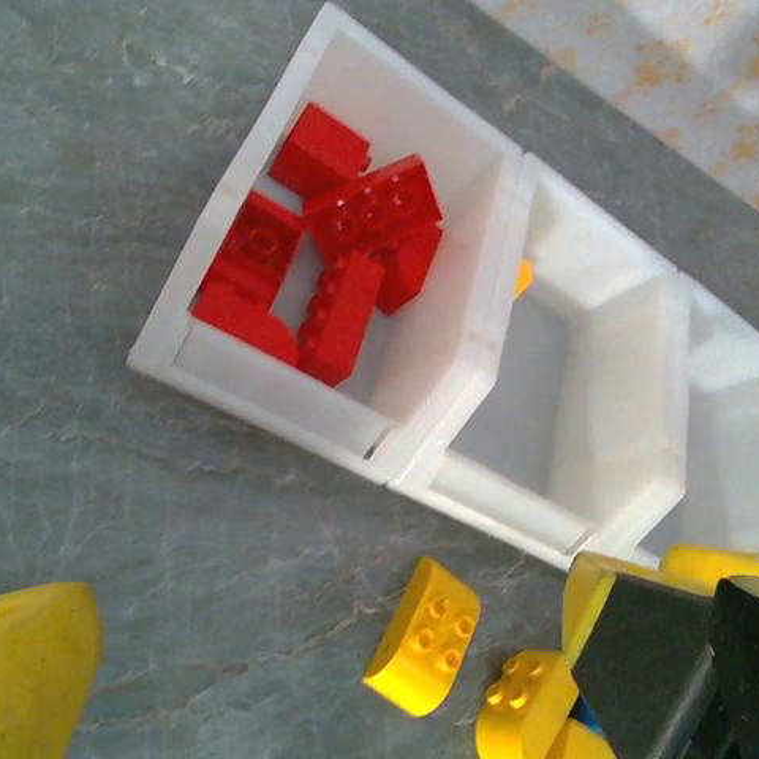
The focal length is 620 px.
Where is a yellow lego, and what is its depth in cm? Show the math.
Position in the image: (424, 636)
Edges: (395, 706), (457, 580)
Apparent size = sqrt((457 - 395)^2 + (706 - 580)^2) = 140 px
True size: about 6.1 cm
Depth = focal length * true size / apparent size = 620 * 6.1 / 140 = 27.0 cm
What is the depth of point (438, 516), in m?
0.320
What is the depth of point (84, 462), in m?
0.242
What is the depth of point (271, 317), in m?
0.266
